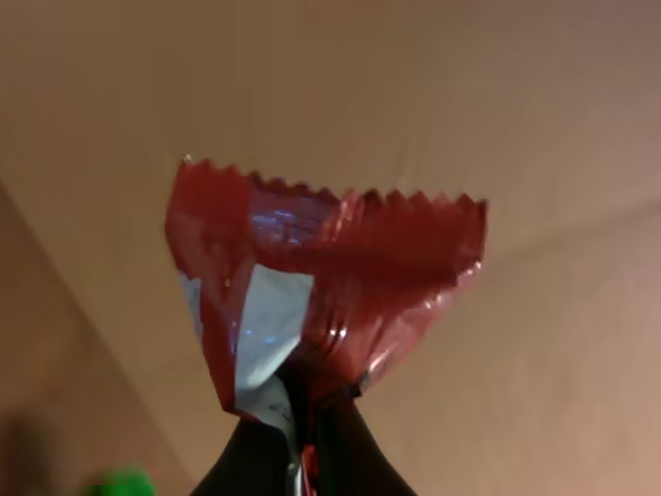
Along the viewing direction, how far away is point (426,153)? 397 mm
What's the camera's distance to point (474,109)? 386 mm
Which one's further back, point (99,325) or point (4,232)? Point (99,325)
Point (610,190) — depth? 424 mm
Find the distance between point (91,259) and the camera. 418 mm
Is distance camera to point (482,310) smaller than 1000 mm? Yes
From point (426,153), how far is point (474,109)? 52 mm
